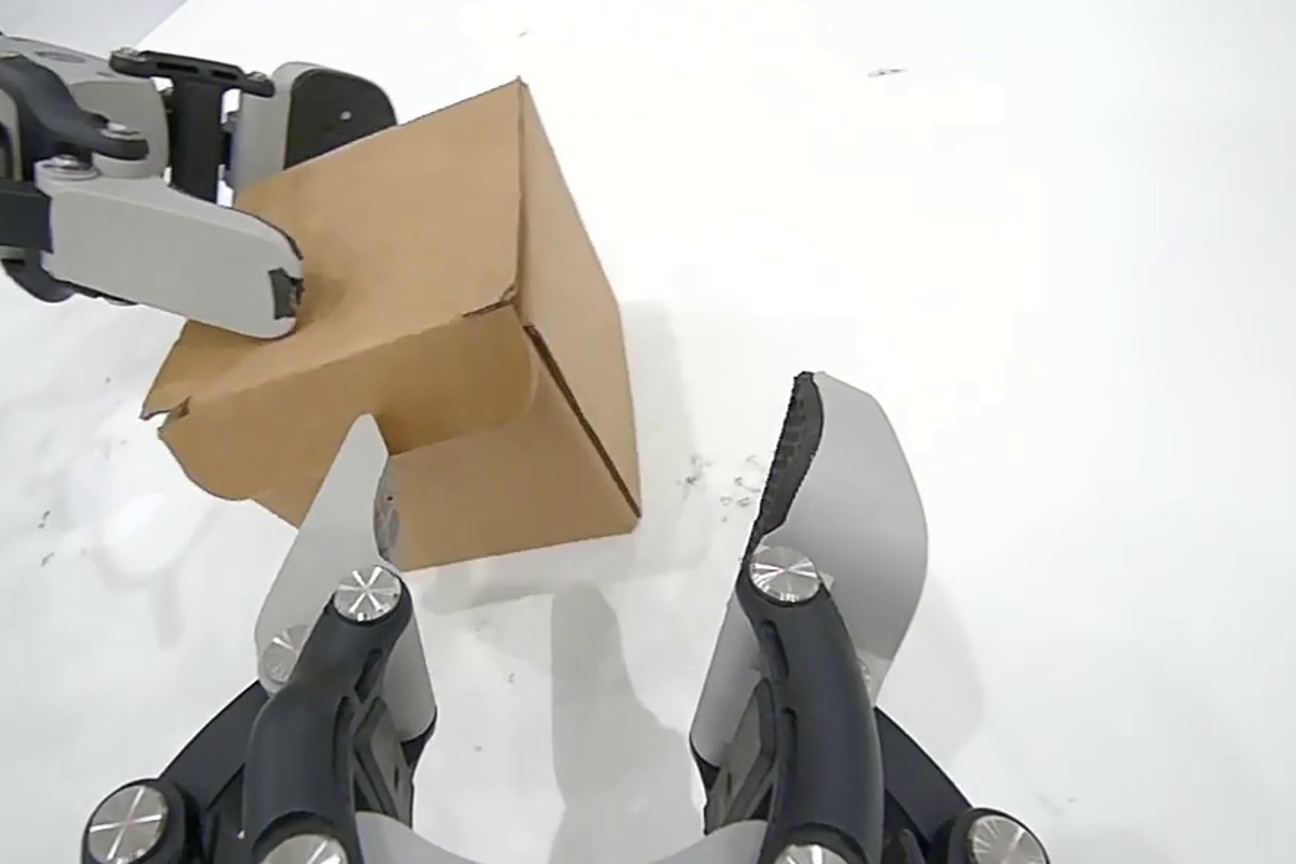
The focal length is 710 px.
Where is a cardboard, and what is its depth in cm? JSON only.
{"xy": [458, 312], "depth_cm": 11.8}
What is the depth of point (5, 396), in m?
0.33
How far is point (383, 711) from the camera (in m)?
0.09
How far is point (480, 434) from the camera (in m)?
0.15
